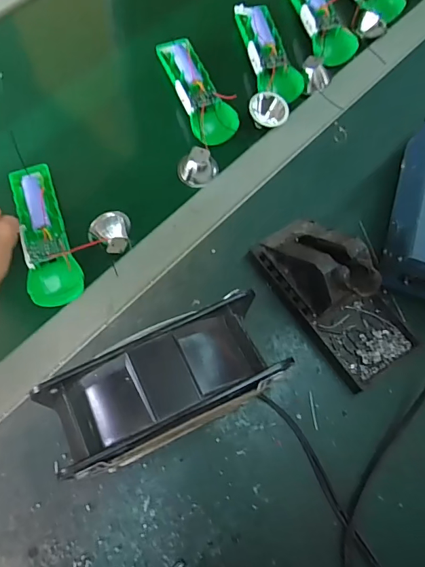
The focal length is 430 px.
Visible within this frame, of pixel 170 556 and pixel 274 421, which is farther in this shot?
pixel 274 421

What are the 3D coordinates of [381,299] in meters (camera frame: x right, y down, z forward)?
(0.152, 0.014, 0.414)

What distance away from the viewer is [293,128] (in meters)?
0.48

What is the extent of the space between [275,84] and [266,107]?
0.127ft

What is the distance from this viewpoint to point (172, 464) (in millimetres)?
353

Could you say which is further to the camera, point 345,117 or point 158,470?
point 345,117

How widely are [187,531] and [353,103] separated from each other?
44.5cm

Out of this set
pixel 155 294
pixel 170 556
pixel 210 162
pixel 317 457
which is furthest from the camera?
pixel 210 162

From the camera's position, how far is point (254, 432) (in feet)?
1.21

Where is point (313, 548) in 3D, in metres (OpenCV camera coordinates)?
(0.073, 0.198, 0.337)

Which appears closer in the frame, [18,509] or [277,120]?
[18,509]

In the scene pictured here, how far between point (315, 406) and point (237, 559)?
134mm

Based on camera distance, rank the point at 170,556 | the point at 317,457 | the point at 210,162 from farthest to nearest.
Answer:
the point at 210,162, the point at 317,457, the point at 170,556

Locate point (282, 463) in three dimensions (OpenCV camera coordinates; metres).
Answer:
(0.055, 0.147, 0.363)

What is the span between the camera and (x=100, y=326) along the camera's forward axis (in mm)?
390

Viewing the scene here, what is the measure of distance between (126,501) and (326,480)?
16.1 centimetres

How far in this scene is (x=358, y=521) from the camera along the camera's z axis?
34.8 centimetres

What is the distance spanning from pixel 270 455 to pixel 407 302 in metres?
0.19

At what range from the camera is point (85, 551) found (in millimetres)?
321

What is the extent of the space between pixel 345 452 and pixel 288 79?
0.38 m

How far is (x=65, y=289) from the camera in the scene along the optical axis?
1.262 feet

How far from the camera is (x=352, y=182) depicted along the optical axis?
1.511ft

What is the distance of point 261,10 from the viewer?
1.671ft
